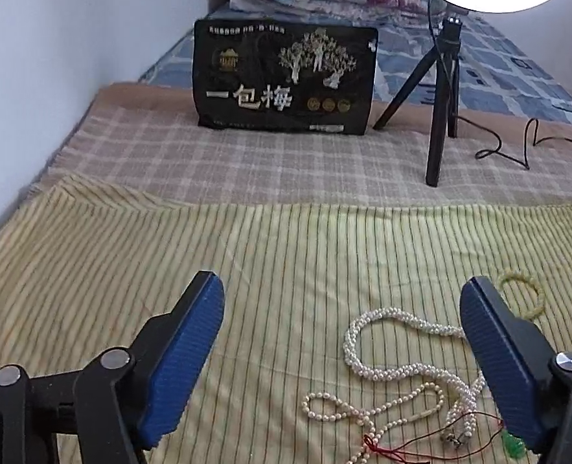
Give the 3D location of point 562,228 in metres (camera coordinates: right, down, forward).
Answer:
(0.325, 0.006, 0.393)

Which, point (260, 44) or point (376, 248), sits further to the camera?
point (260, 44)

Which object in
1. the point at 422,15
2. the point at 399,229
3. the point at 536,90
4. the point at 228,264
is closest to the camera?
the point at 228,264

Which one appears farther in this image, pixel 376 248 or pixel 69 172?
pixel 69 172

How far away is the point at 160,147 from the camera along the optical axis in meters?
0.473

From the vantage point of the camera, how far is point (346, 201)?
41.9 cm

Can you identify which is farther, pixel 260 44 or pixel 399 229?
pixel 260 44

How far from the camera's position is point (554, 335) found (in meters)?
0.291

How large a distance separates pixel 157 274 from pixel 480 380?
276mm

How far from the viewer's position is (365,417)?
0.249 metres

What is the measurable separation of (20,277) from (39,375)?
0.332 feet

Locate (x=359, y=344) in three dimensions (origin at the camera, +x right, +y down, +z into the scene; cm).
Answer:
(5.5, 8.9, 30.0)

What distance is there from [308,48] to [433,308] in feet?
1.107

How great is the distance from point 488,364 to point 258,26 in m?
0.465

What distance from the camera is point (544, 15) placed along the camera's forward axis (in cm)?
132.4

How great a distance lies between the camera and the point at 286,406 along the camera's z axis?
0.848 ft

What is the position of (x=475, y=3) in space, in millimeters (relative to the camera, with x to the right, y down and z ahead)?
(208, -252, 354)

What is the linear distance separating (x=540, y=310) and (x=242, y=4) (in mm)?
1088

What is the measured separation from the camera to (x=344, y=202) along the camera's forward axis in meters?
0.417

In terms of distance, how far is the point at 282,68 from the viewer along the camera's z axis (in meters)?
0.472

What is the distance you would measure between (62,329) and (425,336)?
0.293 m

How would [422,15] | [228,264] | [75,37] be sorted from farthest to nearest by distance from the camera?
[422,15]
[75,37]
[228,264]

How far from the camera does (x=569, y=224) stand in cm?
39.8
